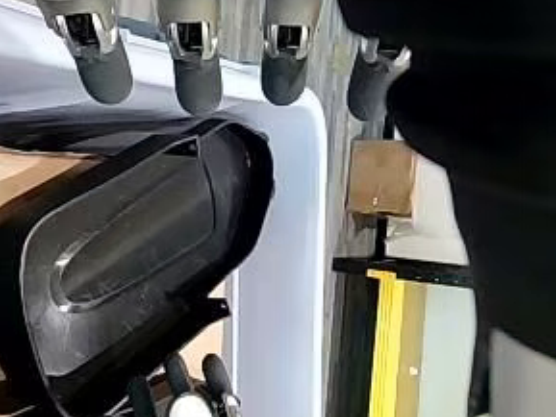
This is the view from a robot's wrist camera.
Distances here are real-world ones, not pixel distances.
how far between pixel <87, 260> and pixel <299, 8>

Roughly 226 millimeters

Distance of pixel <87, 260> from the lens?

Roughly 331 millimeters

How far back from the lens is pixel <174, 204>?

Roughly 382 millimeters

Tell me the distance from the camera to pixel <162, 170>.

Roughly 374 millimeters

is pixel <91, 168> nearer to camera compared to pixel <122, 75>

No

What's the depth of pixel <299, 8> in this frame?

Roughly 152 millimeters

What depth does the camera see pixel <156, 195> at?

Roughly 370 millimeters

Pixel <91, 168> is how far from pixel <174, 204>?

Roughly 62 millimeters

